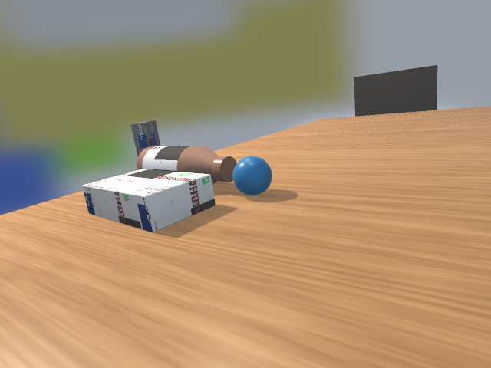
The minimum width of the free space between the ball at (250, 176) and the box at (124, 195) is 2.6 centimeters.
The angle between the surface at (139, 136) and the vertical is 0 deg.
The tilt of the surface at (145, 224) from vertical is 0 deg.
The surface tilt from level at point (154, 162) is 65 deg.
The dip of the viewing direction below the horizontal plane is 14 deg.
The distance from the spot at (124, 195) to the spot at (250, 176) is 12.3 centimeters.
